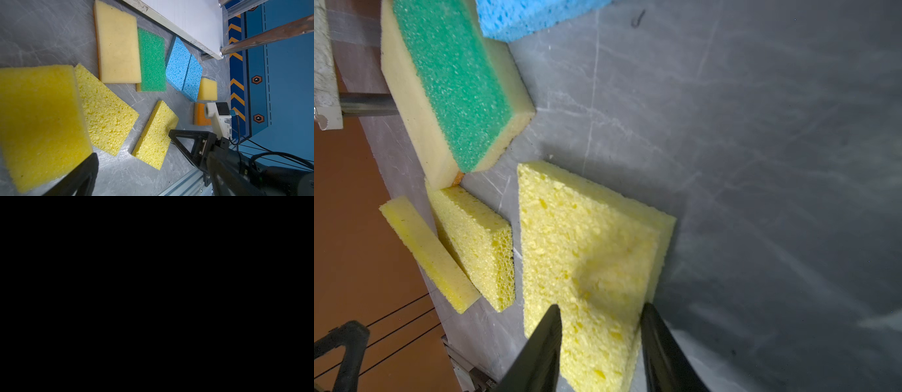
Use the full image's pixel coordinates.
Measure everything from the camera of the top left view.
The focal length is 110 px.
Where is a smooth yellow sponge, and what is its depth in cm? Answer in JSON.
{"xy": [38, 122], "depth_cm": 10.8}
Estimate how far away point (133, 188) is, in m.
0.21
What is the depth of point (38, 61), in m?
0.14
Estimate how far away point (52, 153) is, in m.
0.12
